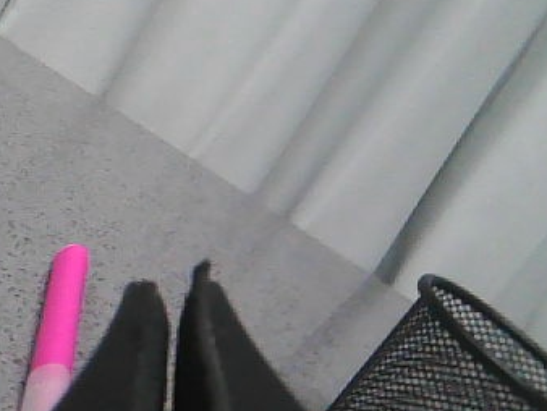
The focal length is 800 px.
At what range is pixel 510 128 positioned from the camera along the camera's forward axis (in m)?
0.721

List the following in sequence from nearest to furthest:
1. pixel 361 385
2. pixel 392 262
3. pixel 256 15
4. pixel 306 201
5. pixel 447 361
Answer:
pixel 447 361 → pixel 361 385 → pixel 256 15 → pixel 306 201 → pixel 392 262

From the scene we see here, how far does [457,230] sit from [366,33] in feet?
0.643

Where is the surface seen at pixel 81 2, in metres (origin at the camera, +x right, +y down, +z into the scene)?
(-0.153, -0.162, 0.615)

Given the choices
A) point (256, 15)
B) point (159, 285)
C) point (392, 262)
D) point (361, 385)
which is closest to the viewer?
point (361, 385)

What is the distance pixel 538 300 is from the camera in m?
0.765

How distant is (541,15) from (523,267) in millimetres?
221

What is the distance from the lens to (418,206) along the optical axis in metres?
0.760

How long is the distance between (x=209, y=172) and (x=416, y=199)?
0.639 feet

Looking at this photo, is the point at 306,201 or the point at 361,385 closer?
the point at 361,385

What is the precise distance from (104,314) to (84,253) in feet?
0.095

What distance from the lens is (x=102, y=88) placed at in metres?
0.651

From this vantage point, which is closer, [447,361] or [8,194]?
[447,361]

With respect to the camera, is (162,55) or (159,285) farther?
(162,55)

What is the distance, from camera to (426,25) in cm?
67.5

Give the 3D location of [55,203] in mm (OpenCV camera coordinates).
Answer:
(-118, -1, 425)

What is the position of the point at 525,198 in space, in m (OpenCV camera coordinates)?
(0.215, -0.009, 0.730)

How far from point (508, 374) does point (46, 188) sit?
0.250 metres

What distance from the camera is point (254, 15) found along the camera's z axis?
2.173 feet

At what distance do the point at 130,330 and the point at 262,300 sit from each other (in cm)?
41.7

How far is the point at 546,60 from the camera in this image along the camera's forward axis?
0.711 m

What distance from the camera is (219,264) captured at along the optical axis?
51.0cm

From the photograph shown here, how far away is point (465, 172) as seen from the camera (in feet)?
2.423
